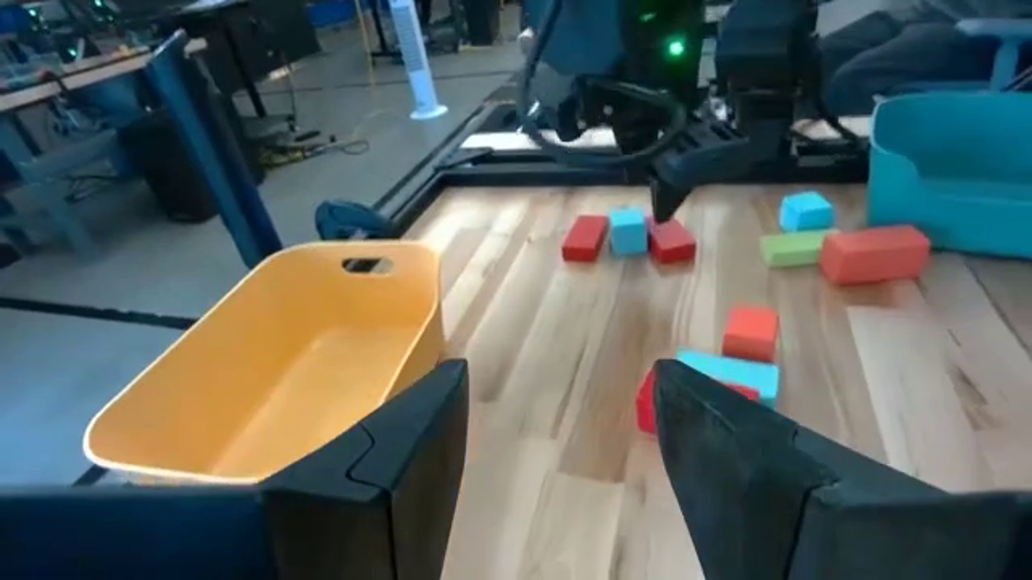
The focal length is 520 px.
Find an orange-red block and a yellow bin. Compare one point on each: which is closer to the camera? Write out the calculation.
Orange-red block: at (750, 332), depth: about 32.4 cm
Yellow bin: at (320, 337), depth: about 42.5 cm
Depths: 32.4 < 42.5
Closer: orange-red block
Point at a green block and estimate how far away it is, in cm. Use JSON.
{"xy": [790, 248], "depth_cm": 41.6}
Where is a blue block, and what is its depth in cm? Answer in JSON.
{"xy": [808, 211], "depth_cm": 43.1}
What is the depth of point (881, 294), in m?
0.38
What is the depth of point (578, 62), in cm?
29.6
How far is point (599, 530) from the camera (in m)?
0.27
